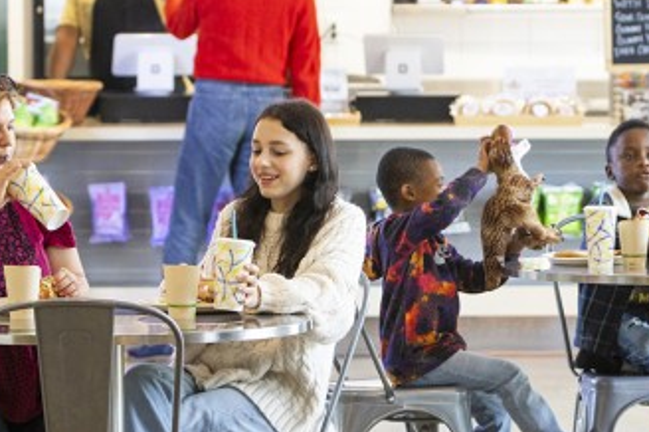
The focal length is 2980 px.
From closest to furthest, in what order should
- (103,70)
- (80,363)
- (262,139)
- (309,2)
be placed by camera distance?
(80,363), (262,139), (309,2), (103,70)

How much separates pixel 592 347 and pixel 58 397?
2688 mm

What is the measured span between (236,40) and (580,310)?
3.75 m

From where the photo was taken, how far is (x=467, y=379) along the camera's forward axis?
7618 millimetres

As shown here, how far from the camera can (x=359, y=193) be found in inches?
521

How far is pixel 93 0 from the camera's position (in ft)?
48.1

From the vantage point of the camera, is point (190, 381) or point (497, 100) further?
point (497, 100)

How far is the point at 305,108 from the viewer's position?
6.70m

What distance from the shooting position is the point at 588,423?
8.03 m

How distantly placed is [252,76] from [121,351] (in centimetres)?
584

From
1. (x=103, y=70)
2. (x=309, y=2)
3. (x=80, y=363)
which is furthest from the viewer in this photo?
(x=103, y=70)

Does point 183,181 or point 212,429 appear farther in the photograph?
point 183,181

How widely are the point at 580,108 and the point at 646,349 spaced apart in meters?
5.15

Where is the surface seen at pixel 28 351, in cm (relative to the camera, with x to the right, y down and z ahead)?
(-64, 29, 647)

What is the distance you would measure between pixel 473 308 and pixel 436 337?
594 centimetres

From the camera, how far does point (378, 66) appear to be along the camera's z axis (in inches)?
519

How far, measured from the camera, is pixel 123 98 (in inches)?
511

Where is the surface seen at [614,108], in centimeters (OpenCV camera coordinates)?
(126, -47, 1300)

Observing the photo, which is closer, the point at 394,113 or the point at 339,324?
the point at 339,324

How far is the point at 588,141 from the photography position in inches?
520

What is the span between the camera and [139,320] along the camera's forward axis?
6085mm

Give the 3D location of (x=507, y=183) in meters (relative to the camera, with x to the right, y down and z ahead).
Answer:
(0.45, -0.08, 7.34)

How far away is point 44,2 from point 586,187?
3.38 meters
